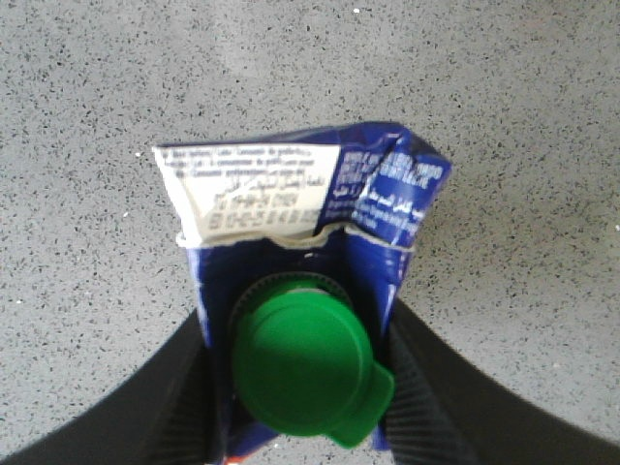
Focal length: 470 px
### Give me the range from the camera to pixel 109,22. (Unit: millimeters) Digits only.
314

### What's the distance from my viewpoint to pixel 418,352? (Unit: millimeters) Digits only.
90

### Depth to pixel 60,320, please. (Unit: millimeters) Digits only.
288

